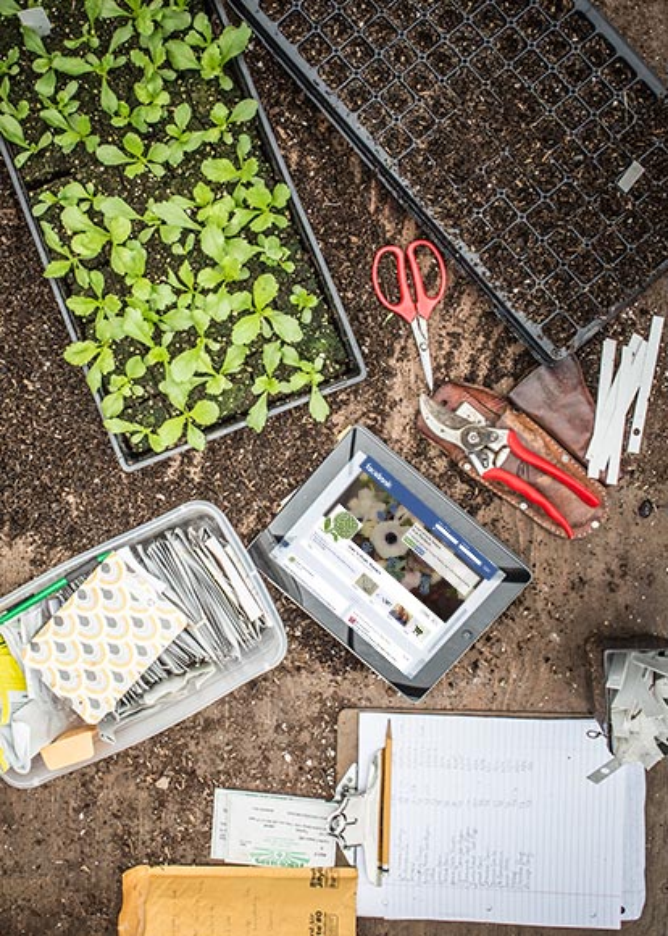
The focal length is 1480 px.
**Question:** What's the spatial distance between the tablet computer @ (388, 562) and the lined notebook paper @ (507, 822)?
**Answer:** Somewhere around 1 ft.

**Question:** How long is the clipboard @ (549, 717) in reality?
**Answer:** My estimate is 1 ft.

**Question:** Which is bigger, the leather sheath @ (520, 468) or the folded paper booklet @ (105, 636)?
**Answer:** my pick is the leather sheath

